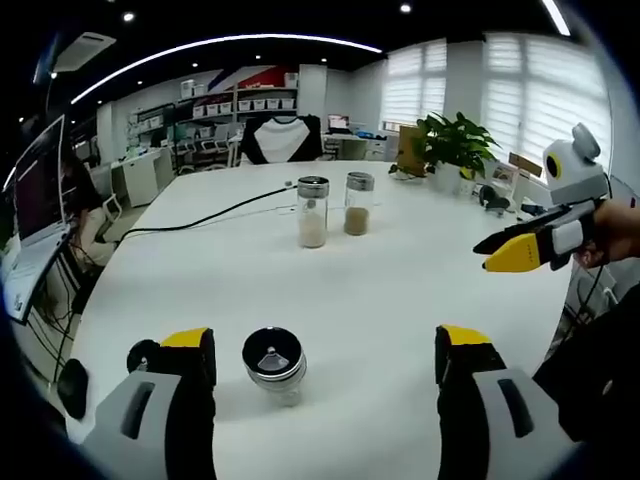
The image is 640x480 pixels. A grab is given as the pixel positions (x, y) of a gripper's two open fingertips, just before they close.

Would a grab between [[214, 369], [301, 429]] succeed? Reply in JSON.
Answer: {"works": false, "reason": "slips"}

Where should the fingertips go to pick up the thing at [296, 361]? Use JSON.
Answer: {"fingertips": [[237, 378], [315, 357]]}

